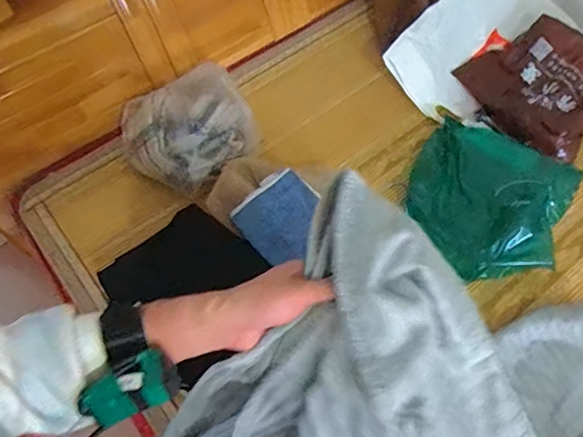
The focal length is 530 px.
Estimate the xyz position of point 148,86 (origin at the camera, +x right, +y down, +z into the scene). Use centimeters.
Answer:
(-34.1, -31.7, 128.6)

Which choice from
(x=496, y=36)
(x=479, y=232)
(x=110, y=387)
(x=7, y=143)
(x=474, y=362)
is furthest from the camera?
(x=496, y=36)

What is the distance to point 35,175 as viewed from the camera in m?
1.221

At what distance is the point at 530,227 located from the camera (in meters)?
1.034

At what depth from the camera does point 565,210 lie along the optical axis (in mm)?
1156

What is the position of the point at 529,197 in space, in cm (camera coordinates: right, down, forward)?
(48.7, -4.4, 105.5)

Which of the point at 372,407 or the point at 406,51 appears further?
the point at 406,51

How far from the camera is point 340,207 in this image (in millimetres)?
469

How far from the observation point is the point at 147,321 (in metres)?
0.454

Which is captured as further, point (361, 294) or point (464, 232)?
point (464, 232)

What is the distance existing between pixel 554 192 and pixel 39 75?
1.116 m

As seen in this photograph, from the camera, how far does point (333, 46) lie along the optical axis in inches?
56.01

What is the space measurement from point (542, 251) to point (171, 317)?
2.769 feet

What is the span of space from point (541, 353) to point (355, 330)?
2.344 feet

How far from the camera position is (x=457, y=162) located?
118.0 centimetres

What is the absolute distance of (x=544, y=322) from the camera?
1.011 metres

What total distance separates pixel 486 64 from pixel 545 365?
2.464ft

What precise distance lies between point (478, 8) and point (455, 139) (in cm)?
36.1

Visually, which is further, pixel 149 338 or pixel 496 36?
pixel 496 36

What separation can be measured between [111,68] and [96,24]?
96mm

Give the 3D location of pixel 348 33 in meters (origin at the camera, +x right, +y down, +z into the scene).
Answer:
(0.156, -0.502, 1.434)

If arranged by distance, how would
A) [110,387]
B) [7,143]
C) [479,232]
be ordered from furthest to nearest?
1. [7,143]
2. [479,232]
3. [110,387]

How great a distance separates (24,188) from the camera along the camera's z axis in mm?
1233
